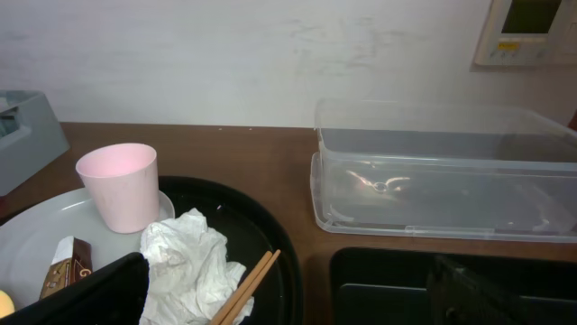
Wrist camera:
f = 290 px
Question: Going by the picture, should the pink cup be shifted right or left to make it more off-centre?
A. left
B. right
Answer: A.

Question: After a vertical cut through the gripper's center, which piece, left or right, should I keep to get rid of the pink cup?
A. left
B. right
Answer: B.

